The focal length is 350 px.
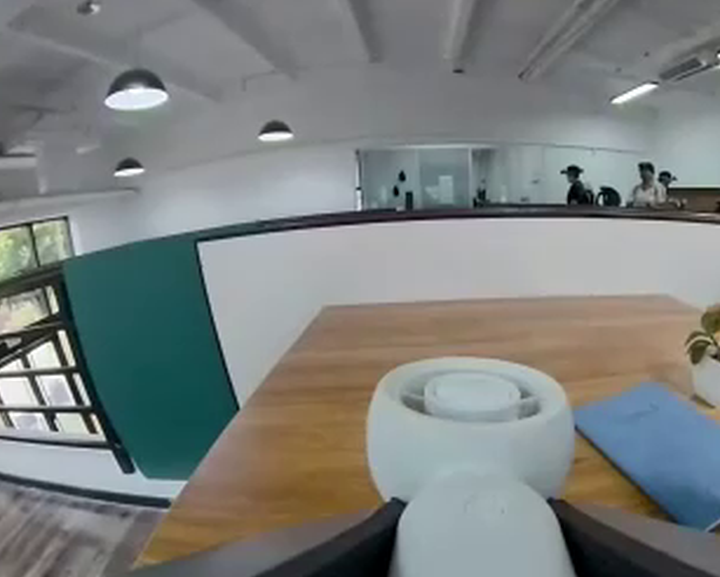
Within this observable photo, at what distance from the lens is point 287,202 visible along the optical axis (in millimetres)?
6307

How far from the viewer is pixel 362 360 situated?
61.7 cm

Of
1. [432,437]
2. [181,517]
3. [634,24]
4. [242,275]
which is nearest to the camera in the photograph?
[432,437]

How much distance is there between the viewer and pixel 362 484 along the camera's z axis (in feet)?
1.067

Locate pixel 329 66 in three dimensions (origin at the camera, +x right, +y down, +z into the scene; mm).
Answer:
(-663, -3668, 5657)

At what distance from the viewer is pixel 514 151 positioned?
18.071 ft

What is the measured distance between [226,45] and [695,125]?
711.6cm

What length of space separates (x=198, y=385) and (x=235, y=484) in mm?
892

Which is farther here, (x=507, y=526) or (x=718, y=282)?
(x=718, y=282)

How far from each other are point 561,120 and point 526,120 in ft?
2.114

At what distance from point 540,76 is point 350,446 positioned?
6.753m

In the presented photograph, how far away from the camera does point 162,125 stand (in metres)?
6.215

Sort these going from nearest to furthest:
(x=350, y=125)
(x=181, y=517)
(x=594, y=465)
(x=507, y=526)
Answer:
1. (x=507, y=526)
2. (x=594, y=465)
3. (x=181, y=517)
4. (x=350, y=125)

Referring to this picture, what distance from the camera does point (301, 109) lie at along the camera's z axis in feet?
19.352

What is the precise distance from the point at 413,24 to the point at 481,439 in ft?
18.688

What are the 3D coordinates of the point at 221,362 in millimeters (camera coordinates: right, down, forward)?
(-426, 215, 1089)

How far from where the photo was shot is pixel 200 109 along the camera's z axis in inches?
239.02

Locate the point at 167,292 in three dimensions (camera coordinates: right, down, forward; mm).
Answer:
(-581, 2, 1076)

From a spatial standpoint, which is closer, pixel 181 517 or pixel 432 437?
pixel 432 437

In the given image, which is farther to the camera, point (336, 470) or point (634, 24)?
point (634, 24)

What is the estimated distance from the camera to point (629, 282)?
818 millimetres

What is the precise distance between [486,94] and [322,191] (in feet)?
10.485

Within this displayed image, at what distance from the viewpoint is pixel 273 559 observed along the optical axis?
0.232ft
